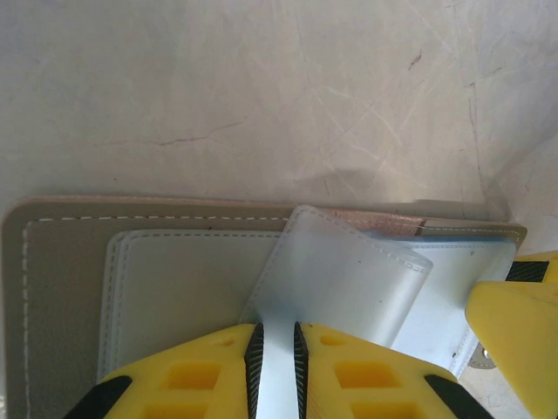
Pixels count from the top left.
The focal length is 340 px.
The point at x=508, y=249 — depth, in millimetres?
130mm
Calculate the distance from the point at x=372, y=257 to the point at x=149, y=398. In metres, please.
0.065m
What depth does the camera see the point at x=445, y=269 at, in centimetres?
11.6cm
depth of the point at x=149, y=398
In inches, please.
2.2in
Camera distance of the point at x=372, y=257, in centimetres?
9.6cm
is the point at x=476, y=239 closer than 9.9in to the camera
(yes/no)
yes
